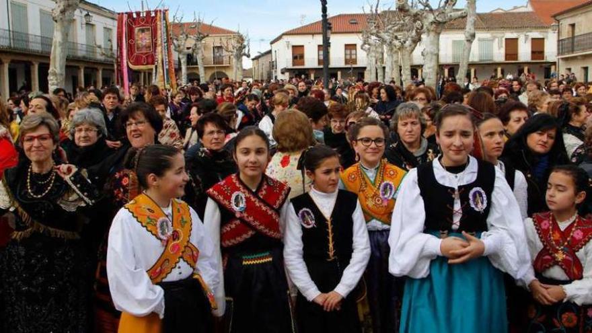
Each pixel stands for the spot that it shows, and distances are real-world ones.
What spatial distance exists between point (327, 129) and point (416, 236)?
3.14 m

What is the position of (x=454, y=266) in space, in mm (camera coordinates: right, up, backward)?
(890, -563, -3396)

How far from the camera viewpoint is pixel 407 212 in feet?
11.4

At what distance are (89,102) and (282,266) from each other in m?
5.09

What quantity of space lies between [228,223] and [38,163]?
4.05 ft

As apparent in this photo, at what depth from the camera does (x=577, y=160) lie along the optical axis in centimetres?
485

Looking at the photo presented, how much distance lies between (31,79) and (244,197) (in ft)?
111

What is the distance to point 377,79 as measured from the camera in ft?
157

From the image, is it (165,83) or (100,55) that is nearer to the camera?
(165,83)

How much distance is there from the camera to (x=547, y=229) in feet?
12.5

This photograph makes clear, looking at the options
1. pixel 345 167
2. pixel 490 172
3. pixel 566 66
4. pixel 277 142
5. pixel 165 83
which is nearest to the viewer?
pixel 490 172

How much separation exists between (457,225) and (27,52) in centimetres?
3304

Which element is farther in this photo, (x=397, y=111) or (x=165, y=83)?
(x=165, y=83)

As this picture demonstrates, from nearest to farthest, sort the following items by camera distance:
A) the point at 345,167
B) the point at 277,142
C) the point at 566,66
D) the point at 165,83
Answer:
the point at 277,142, the point at 345,167, the point at 165,83, the point at 566,66

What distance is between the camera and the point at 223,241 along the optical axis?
3744 millimetres

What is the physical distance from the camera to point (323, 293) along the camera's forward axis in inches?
149

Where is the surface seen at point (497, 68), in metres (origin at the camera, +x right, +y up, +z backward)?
(19.23, 9.31, -57.69)

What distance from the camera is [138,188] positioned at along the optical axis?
156 inches

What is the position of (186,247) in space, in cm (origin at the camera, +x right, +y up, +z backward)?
(-61, -46, -339)

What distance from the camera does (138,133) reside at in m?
4.50

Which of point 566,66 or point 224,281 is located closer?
point 224,281

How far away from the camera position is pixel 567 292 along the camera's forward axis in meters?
3.64

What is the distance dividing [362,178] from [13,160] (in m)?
2.52
